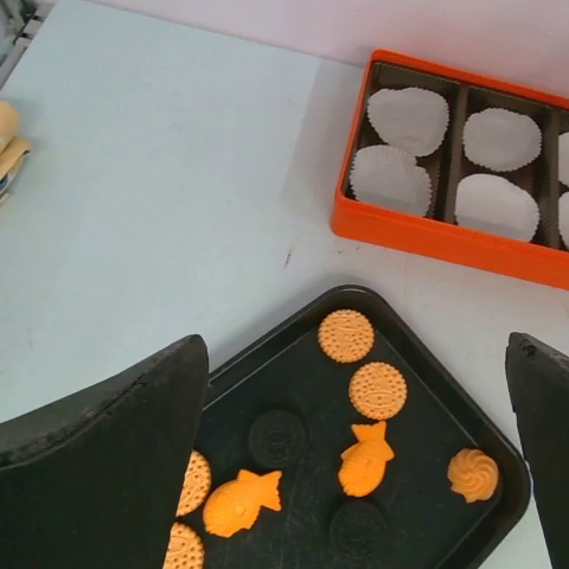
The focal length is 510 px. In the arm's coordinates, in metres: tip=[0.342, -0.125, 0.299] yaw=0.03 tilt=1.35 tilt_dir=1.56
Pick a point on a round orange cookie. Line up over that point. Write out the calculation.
Round orange cookie: pixel (378, 390)
Spot straight below the gripper: (298, 469)
Offset right in the picture ≈ 0.063 m
Offset up in the picture ≈ 0.063 m
Picture right, in the arm's axes = (cos(yaw), sin(yaw)) = (cos(0.03), sin(0.03)) = (1.000, 0.030)
Picture up, in the arm's axes = (-sin(yaw), cos(yaw)) = (-0.030, 1.000)
Move = offset right × picture right + offset up × picture up = 0.063 × (1.000, 0.030) + 0.063 × (-0.030, 1.000) = (0.061, 0.065) m
Goal = tip + move = (0.342, -0.125) + (0.061, 0.065) = (0.403, -0.060) m
Length of the move = √(0.061² + 0.065²) = 0.089 m
Lined up to begin with (within 0.02 m)? 0.089 ≥ 0.02, so no
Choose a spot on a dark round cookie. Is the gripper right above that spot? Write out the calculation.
Dark round cookie: pixel (276, 435)
Spot straight below the gripper: (298, 469)
Offset right in the picture ≈ -0.019 m
Offset up in the picture ≈ 0.024 m
Picture right, in the arm's axes = (cos(yaw), sin(yaw)) = (cos(0.03), sin(0.03)) = (1.000, 0.030)
Picture up, in the arm's axes = (-sin(yaw), cos(yaw)) = (-0.030, 1.000)
Move = offset right × picture right + offset up × picture up = -0.019 × (1.000, 0.030) + 0.024 × (-0.030, 1.000) = (-0.020, 0.023) m
Goal = tip + move = (0.342, -0.125) + (-0.020, 0.023) = (0.322, -0.102) m
Length of the move = √((-0.020)² + 0.023²) = 0.030 m
Lined up (within 0.02 m)? 0.030 ≥ 0.02, so no
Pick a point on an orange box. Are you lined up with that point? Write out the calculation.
Orange box: pixel (538, 261)
Spot straight below the gripper: (298, 469)
Offset right in the picture ≈ 0.211 m
Offset up in the picture ≈ 0.182 m
Picture right, in the arm's axes = (cos(yaw), sin(yaw)) = (cos(0.03), sin(0.03)) = (1.000, 0.030)
Picture up, in the arm's axes = (-sin(yaw), cos(yaw)) = (-0.030, 1.000)
Move = offset right × picture right + offset up × picture up = 0.211 × (1.000, 0.030) + 0.182 × (-0.030, 1.000) = (0.206, 0.188) m
Goal = tip + move = (0.342, -0.125) + (0.206, 0.188) = (0.548, 0.063) m
Length of the move = √(0.206² + 0.188²) = 0.279 m
Lined up (within 0.02 m)? 0.279 ≥ 0.02, so no
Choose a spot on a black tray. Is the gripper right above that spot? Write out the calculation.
Black tray: pixel (448, 532)
Spot straight below the gripper: (298, 469)
Offset right in the picture ≈ 0.120 m
Offset up in the picture ≈ -0.046 m
Picture right, in the arm's axes = (cos(yaw), sin(yaw)) = (cos(0.03), sin(0.03)) = (1.000, 0.030)
Picture up, in the arm's axes = (-sin(yaw), cos(yaw)) = (-0.030, 1.000)
Move = offset right × picture right + offset up × picture up = 0.120 × (1.000, 0.030) + (-0.046) × (-0.030, 1.000) = (0.121, -0.042) m
Goal = tip + move = (0.342, -0.125) + (0.121, -0.042) = (0.463, -0.167) m
Length of the move = √(0.121² + (-0.042)²) = 0.128 m
Lined up (within 0.02 m)? 0.128 ≥ 0.02, so no
